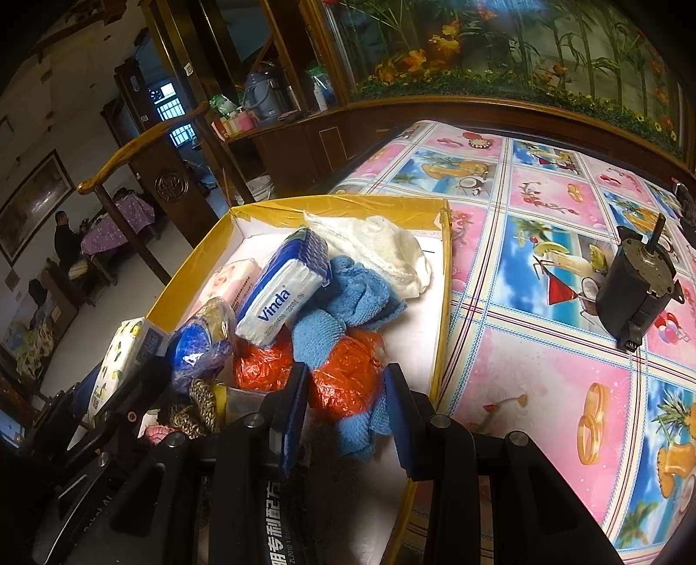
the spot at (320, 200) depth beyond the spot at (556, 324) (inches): 3.7
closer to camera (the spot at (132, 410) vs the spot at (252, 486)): spot at (252, 486)
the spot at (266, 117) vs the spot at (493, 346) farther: spot at (266, 117)
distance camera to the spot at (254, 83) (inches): 43.0
